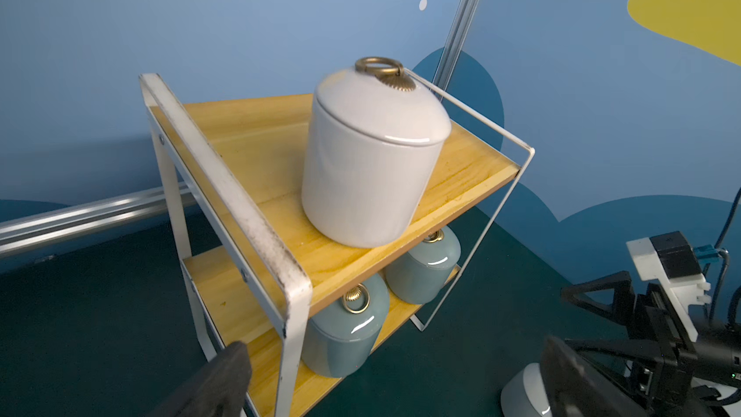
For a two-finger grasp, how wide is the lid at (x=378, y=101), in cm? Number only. 5.5
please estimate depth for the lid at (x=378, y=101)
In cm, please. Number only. 13.5
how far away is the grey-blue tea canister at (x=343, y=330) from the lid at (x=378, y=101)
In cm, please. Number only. 17.7
